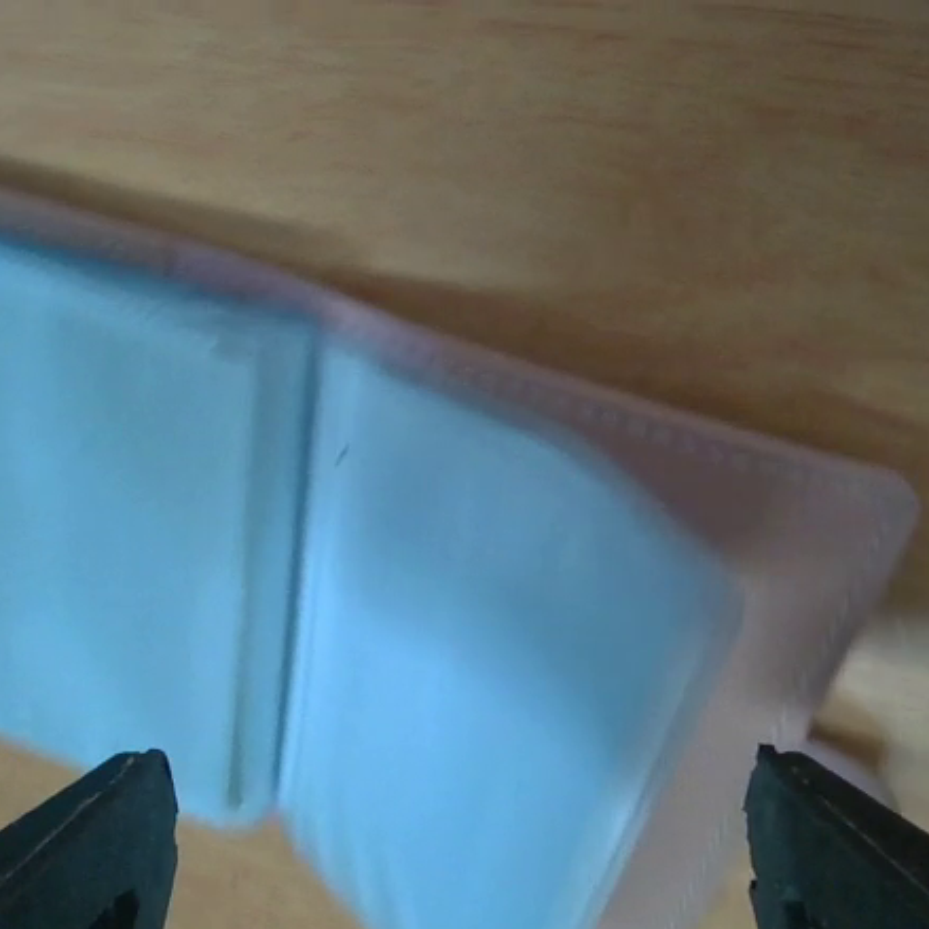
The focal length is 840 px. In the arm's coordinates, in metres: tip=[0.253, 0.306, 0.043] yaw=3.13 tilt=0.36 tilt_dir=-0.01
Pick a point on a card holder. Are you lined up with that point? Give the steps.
Card holder: at (445, 604)
Where the gripper would land: (538, 643)
Error right in the image ~ -0.009 m
Error up in the image ~ 0.012 m
Image right, in the arm's axes = (cos(yaw), sin(yaw)) = (cos(3.13), sin(3.13)) = (-1.000, 0.012)
Image up, in the arm's axes = (-sin(yaw), cos(yaw)) = (-0.012, -1.000)
Move = error right * image right + error up * image up = -0.009 * (-1.000, 0.012) + 0.012 * (-0.012, -1.000) = (0.009, -0.012) m
Goal = tip + move = (0.253, 0.306) + (0.009, -0.012) = (0.262, 0.294) m
Length of the move = sqrt(0.009**2 + (-0.012)**2) = 0.015 m
Lined up (within 0.02 m)? 0.015 < 0.02, so yes
